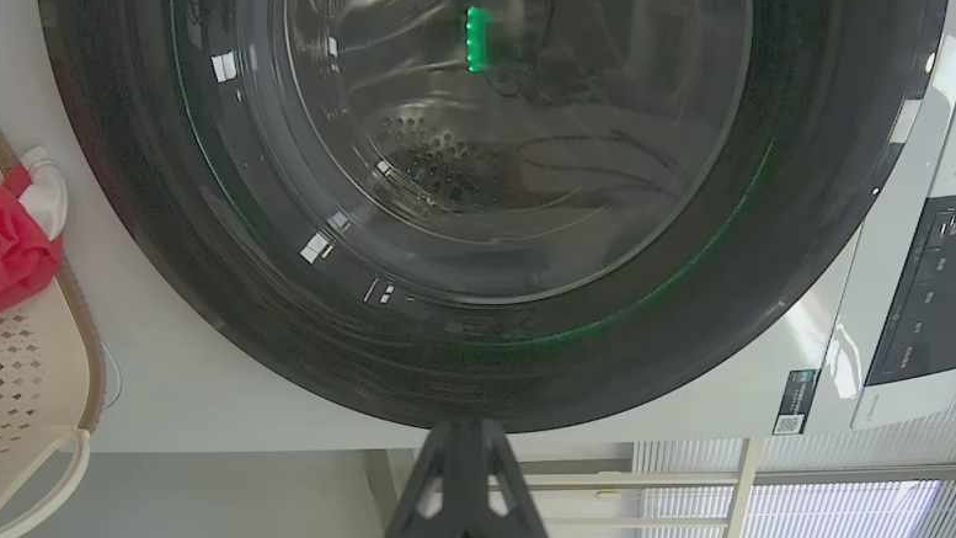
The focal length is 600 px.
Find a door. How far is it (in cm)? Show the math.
Position in the image: (822, 192)
Edges: (92, 171), (887, 171)
Apparent size = 887 − 92 = 795 px
Actual size ≈ 46.2 cm
Distance from the camera = focal length × actual size / apparent size = 600 × 46.2 / 795 = 34.9 cm
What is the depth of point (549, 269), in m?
0.42
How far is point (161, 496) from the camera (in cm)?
76.7
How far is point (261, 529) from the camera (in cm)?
104.1
